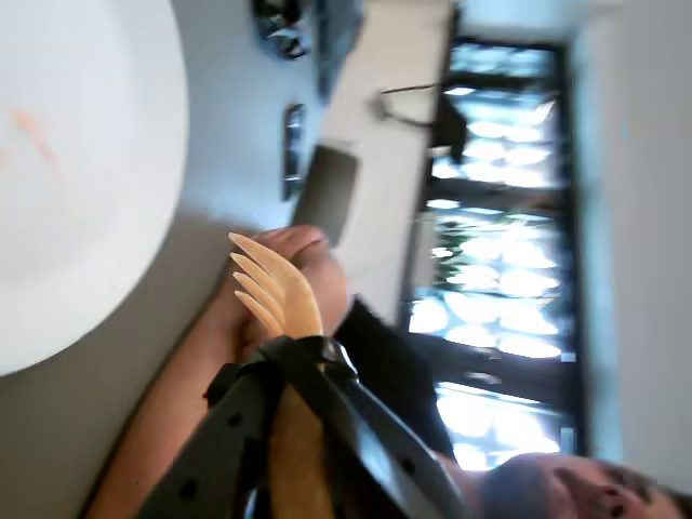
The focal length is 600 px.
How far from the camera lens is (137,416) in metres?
0.229

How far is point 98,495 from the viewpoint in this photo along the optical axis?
192 mm

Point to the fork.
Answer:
(275,290)

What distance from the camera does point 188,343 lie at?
27.0cm

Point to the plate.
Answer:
(87,163)
